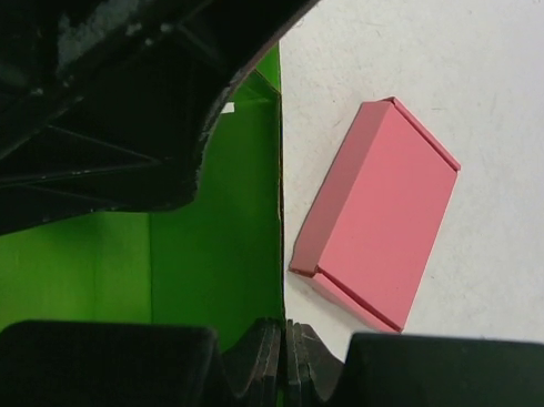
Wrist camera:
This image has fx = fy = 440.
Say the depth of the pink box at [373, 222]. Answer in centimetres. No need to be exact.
26 centimetres
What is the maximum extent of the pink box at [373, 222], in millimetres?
125 millimetres
